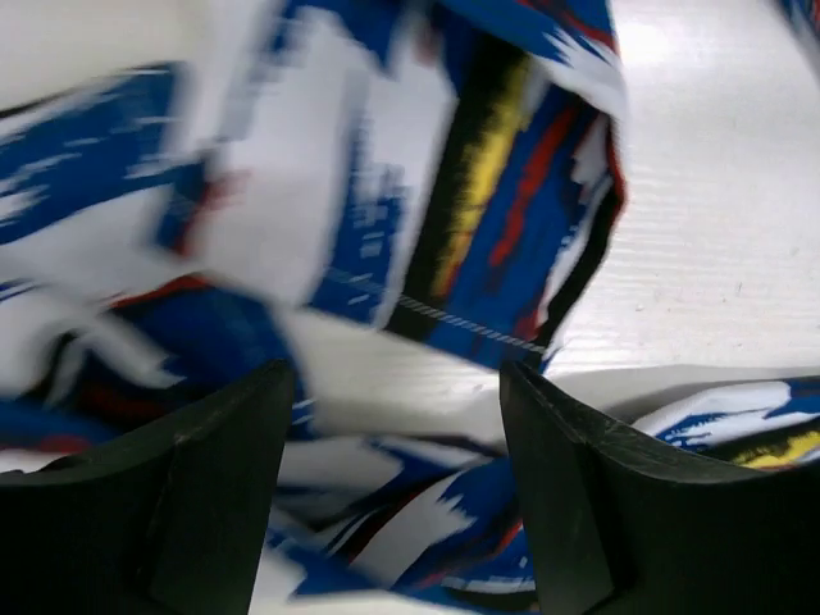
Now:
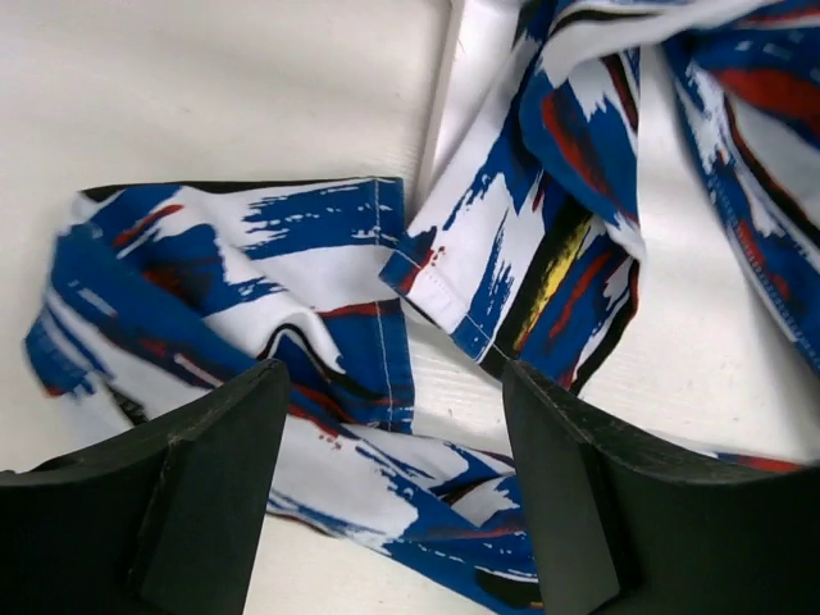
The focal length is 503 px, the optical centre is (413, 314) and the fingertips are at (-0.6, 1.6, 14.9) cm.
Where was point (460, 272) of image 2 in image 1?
[294, 204]
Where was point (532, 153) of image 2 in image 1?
out of view
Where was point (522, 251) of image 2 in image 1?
[415, 140]
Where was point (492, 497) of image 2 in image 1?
[433, 515]
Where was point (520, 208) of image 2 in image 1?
[392, 65]
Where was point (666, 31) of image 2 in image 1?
out of view
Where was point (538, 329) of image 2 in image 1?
[472, 257]
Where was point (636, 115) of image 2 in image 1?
out of view
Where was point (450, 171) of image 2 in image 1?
[214, 28]
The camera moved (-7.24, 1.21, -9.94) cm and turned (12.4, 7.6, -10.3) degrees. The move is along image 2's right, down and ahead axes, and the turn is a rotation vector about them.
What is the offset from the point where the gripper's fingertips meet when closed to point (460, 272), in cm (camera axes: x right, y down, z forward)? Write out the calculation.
Match in image 1: (294, 204)
Lens distortion: small
Without the rotation = (294, 204) rotated by (-12.4, -7.6, 10.3) degrees = (238, 286)
Disparity in x = 238 − 460 = -222 px
Pixels from centre = 238 − 413 = -175 px
Depth = (focal length × move right − pixels from centre × move ahead) / disparity = (503 × (-7.24) − (-175) × (-9.94)) / (-222) = (-3641.72 − 1739.5) / (-222) = -5381.22 / (-222) = 24.2 cm
Right of the camera = (x − centre x) × depth / focal length = (460 − 413) × 24.2 / 503 = 2.3 cm
Down from the camera = (y − centre y) × depth / focal length = (272 − 314) × 24.2 / 503 = -2.0 cm
Offset = (right, down, depth) − fingertips = (2.3, -2.0, 24.2) − (-0.6, 1.6, 14.9) = (2.9, -3.6, 9.3) cm
Between the fingers? no
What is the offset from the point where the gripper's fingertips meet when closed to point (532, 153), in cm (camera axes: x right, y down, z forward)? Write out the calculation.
Match in image 1: out of view, so can't triangulate
Depth ≈ 24.1 cm
Right of the camera = (x − centre x) × depth / focal length = (532 − 413) × 24.1 / 503 = 5.7 cm
Down from the camera = (y − centre y) × depth / focal length = (153 − 314) × 24.1 / 503 = -7.7 cm
Offset = (right, down, depth) − fingertips = (5.7, -7.7, 24.1) − (-0.6, 1.6, 14.9) = (6.3, -9.3, 9.2) cm
Between the fingers? no
